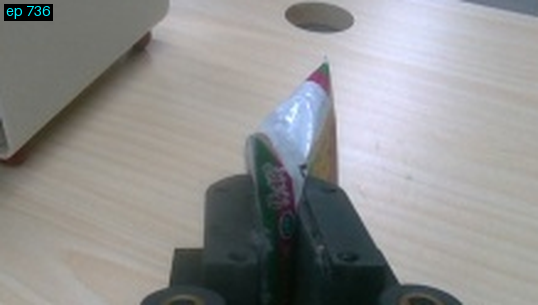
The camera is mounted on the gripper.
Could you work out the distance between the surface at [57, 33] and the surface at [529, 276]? About 22.8 centimeters, straight-line.
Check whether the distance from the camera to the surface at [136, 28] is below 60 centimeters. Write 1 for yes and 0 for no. 1
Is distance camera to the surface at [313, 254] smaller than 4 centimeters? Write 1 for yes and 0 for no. 0
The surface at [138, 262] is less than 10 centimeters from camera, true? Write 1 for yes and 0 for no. 0
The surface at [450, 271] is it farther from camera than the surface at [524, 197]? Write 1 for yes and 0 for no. 0
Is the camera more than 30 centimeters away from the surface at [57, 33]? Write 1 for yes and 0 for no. 0
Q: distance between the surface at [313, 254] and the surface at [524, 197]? It's about 21.7 centimeters.
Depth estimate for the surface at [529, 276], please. Roughly 22.9 centimeters.
